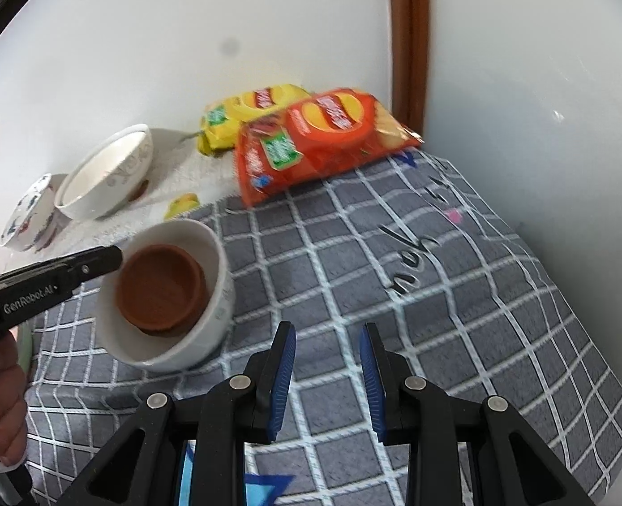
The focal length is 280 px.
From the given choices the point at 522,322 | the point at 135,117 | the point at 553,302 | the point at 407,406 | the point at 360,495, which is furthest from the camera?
the point at 135,117

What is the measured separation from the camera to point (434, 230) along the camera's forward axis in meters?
0.221

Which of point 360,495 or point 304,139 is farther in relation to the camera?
point 304,139

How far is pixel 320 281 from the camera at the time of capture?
0.215 meters

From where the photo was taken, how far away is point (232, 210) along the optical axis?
0.281 m

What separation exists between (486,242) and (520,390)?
12.8cm

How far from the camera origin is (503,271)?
0.621ft

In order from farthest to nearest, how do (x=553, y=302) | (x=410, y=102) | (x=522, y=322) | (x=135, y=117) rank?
(x=410, y=102), (x=135, y=117), (x=553, y=302), (x=522, y=322)

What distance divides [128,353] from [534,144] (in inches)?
18.08

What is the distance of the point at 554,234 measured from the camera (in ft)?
0.799

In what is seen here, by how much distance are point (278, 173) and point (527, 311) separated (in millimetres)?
254

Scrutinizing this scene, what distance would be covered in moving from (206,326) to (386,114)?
0.271 m

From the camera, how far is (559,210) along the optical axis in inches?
8.92

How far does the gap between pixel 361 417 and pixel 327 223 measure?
0.170 m

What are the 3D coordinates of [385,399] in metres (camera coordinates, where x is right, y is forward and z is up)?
(0.021, 0.070, -0.042)

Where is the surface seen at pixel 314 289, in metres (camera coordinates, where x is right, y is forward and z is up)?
(0.002, 0.212, -0.028)

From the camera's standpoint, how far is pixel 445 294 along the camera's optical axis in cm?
18.5

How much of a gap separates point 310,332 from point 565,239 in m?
0.316

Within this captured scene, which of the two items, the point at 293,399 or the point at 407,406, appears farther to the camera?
the point at 293,399

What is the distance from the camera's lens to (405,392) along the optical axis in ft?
0.232

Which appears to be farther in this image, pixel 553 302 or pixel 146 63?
pixel 146 63

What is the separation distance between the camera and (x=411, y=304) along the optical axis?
0.182 metres

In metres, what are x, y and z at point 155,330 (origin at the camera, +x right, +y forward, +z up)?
(-0.110, 0.166, -0.053)
